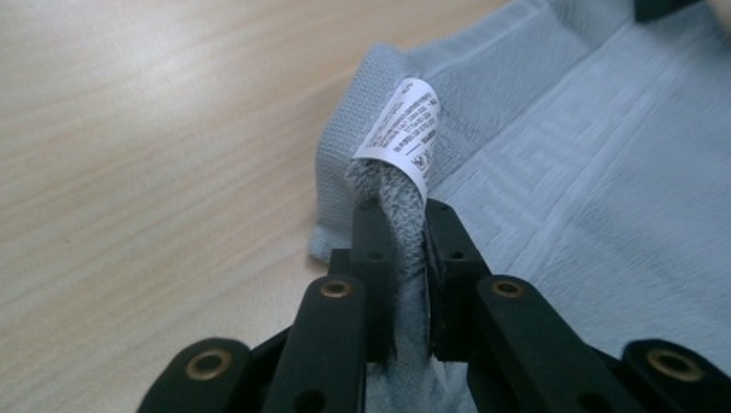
Operator: From where this photo was taken, how far away is the spot at pixel (332, 294)? Tell me briefly.
Robot: Close to 0.070 meters.
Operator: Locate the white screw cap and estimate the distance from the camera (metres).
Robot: I can't see the white screw cap here.
Operator: Can you estimate how far the spot at pixel (204, 322) is from the white care label at pixel (403, 132)? Tell me briefly.
Robot: Best guess: 0.077 meters.
Operator: Find the distance between the spot at pixel (189, 26) and the camera. Tell me briefly.
Robot: Roughly 0.167 meters.
